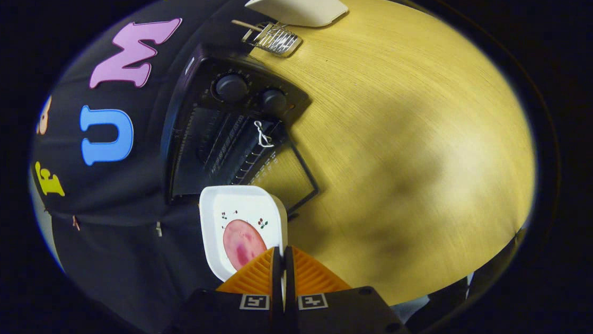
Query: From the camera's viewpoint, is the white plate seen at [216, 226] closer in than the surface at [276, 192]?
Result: yes
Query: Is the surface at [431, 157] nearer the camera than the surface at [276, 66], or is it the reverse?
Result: the surface at [431, 157]
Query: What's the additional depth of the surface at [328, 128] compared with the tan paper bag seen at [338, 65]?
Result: I can't answer that: there isn't a tan paper bag in the photo.
